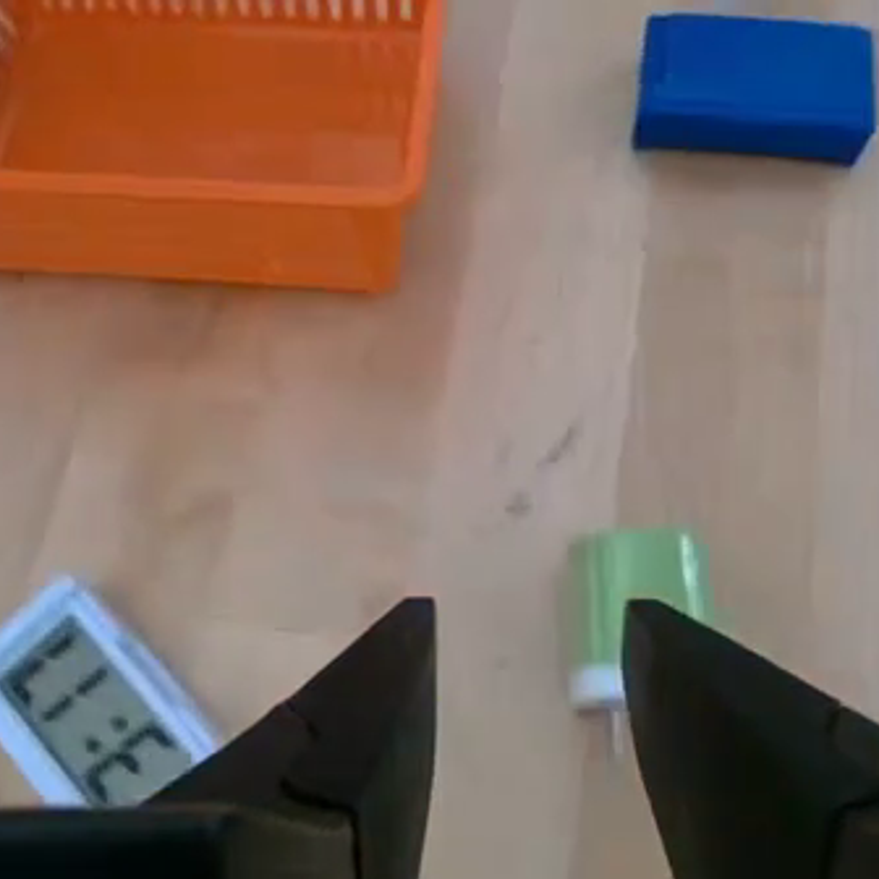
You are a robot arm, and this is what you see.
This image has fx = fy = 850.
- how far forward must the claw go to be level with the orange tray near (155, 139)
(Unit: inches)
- 6.6in.
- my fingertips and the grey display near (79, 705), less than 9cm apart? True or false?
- False.
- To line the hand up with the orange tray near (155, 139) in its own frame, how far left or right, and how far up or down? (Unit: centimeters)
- Left by 9.7cm and up by 6.5cm.
